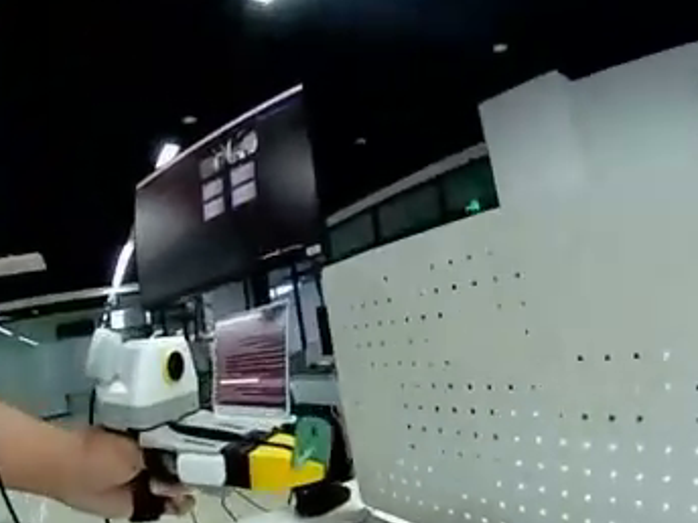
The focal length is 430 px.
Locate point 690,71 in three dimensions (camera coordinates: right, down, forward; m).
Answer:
(2.120, -1.386, 1.938)

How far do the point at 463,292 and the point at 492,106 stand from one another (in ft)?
9.896

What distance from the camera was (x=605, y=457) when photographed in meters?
0.285

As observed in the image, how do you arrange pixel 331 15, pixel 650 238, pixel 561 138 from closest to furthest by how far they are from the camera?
pixel 650 238, pixel 331 15, pixel 561 138

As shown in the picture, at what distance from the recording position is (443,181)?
4233mm

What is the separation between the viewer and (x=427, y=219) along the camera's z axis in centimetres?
443.9

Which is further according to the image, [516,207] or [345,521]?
[345,521]

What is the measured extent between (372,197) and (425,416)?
4.680 meters

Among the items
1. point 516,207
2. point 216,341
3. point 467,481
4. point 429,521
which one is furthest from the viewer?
point 216,341

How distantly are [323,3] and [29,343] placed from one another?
19.403 feet

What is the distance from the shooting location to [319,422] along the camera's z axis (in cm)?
26.3

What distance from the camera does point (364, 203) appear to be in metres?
5.193

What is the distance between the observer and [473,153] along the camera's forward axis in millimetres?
3820

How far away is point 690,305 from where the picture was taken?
23.7 cm

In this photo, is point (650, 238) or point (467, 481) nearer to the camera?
point (650, 238)

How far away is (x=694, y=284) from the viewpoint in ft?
0.770

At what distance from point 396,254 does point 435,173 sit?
3.915 metres

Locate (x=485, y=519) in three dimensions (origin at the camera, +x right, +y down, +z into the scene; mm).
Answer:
(148, 279, 389)

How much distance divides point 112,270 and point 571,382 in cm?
618.3

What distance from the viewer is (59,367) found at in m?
5.054

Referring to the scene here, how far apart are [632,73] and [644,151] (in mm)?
586

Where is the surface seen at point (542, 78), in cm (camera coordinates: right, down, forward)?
(131.7, -137.3, 265.4)

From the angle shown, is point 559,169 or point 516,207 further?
point 559,169
